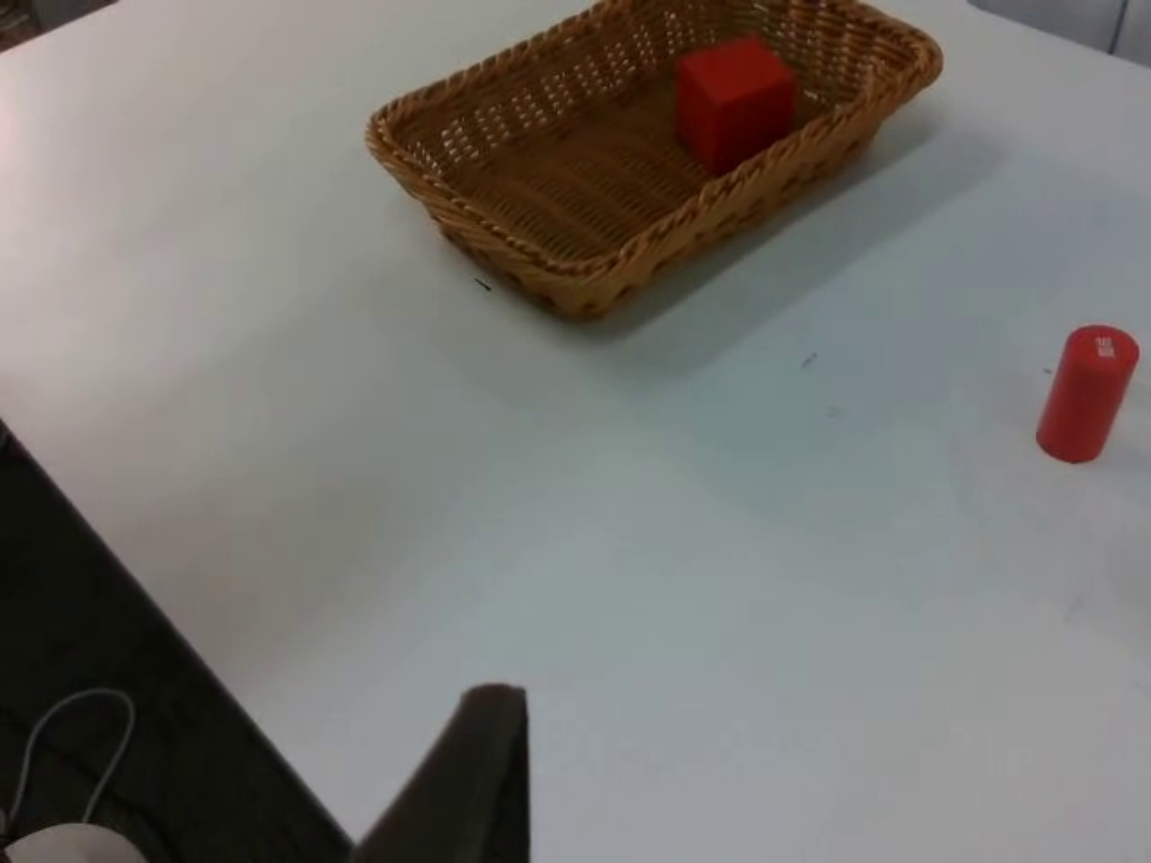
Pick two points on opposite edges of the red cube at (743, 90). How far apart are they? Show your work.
True size: about 7.0 cm
Edge pixels: (678, 131), (784, 65)
Apparent size = sqrt((784 - 678)^2 + (131 - 65)^2) = 125 px
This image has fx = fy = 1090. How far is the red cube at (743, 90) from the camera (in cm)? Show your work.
Distance from the camera = focal length * true size / apparent size = 1090 * 7.0 / 125 = 61.0 cm
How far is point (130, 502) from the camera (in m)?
0.525
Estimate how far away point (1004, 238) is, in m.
0.607
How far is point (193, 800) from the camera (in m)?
1.243
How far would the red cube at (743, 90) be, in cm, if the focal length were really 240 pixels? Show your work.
Distance from the camera = focal length * true size / apparent size = 240 * 7.0 / 125 = 13.4 cm
